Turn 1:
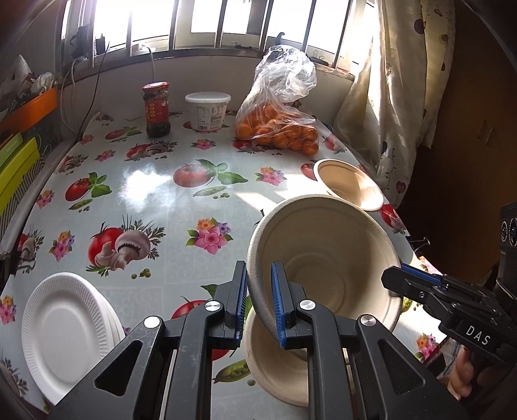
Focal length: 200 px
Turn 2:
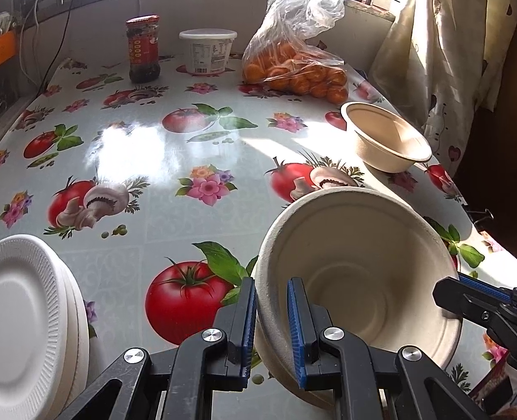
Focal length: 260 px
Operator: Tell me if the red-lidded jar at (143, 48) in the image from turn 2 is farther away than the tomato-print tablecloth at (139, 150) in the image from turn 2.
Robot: yes
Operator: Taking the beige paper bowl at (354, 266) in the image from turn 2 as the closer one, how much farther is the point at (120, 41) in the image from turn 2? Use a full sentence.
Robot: The front-to-back separation from the beige paper bowl at (354, 266) in the image from turn 2 back to the point at (120, 41) in the image from turn 2 is 30.1 centimetres.
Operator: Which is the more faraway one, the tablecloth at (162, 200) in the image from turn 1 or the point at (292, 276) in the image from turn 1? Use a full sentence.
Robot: For the tablecloth at (162, 200) in the image from turn 1 versus the point at (292, 276) in the image from turn 1, the deeper object is the tablecloth at (162, 200) in the image from turn 1.
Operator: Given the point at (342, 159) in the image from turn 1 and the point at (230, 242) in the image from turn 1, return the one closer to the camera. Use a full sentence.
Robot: In the depth comparison of the point at (342, 159) in the image from turn 1 and the point at (230, 242) in the image from turn 1, the closer one is the point at (230, 242) in the image from turn 1.
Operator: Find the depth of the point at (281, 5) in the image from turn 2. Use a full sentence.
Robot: The point at (281, 5) in the image from turn 2 has a depth from the camera of 34.1 centimetres.
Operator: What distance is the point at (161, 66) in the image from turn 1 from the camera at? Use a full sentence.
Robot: Measured from the camera, the point at (161, 66) in the image from turn 1 is 41.6 centimetres away.
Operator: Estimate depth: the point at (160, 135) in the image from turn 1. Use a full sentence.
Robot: The range from the camera to the point at (160, 135) in the image from turn 1 is 42.7 centimetres.
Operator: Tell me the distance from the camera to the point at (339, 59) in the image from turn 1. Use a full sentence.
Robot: The point at (339, 59) in the image from turn 1 lies at roughly 56.5 centimetres from the camera.
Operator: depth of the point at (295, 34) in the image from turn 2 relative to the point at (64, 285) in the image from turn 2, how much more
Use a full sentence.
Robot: Measured from the camera, the point at (295, 34) in the image from turn 2 sits behind the point at (64, 285) in the image from turn 2 by 25.4 centimetres.
